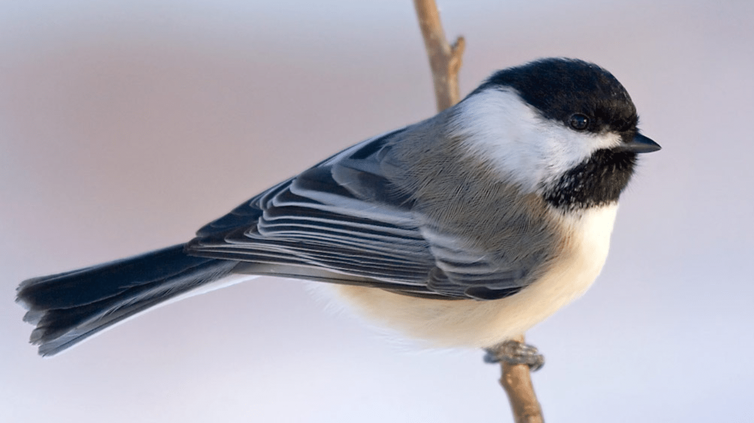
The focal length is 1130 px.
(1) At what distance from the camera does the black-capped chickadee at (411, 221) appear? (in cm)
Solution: 21.7 centimeters
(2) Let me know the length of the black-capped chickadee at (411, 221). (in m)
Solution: 0.125 meters
